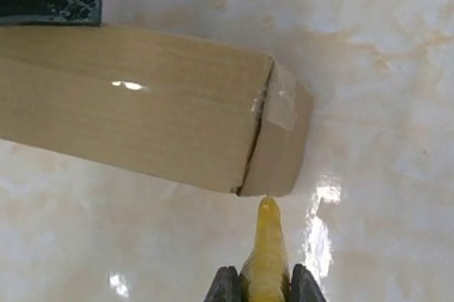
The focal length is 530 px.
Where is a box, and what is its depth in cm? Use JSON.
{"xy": [184, 110], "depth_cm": 19.3}
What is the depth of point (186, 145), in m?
0.19
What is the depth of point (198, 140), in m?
0.19
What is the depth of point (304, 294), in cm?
12.0
